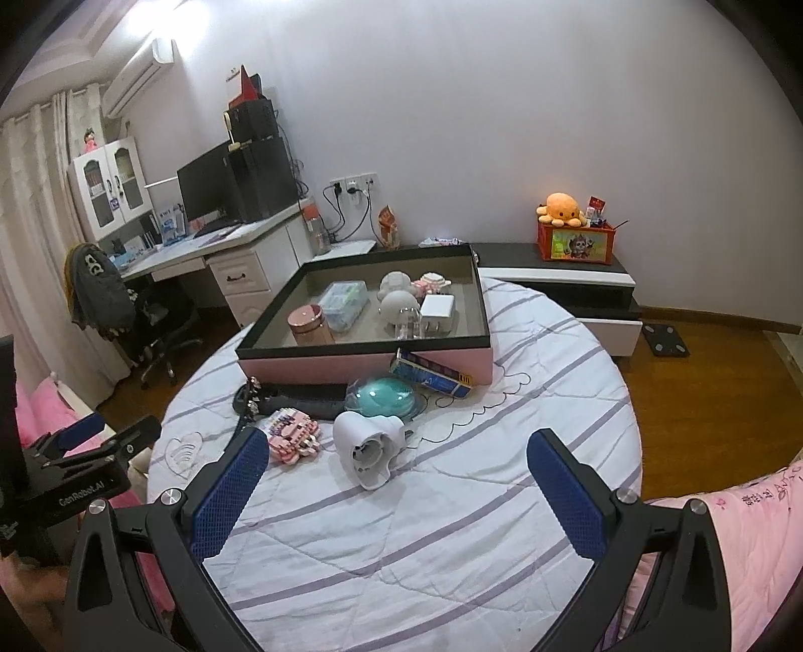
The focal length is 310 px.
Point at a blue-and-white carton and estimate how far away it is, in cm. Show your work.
Pixel: (432, 376)
Opposite edges: (392, 360), (470, 391)
Size in pixels = √((470 − 392)² + (391 − 360)²) = 84 px
Actual size ≈ 8.1 cm
Depth = focal length × actual size / size in pixels = 310 × 8.1 / 84 = 29.9 cm
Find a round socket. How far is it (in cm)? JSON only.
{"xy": [369, 444], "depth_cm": 23.7}
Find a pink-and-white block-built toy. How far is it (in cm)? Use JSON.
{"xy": [294, 434], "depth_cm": 26.7}
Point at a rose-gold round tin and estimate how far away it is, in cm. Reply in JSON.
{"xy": [309, 325], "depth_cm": 35.1}
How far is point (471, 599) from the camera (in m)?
0.15
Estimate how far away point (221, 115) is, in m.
1.21
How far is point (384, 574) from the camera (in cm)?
17.2
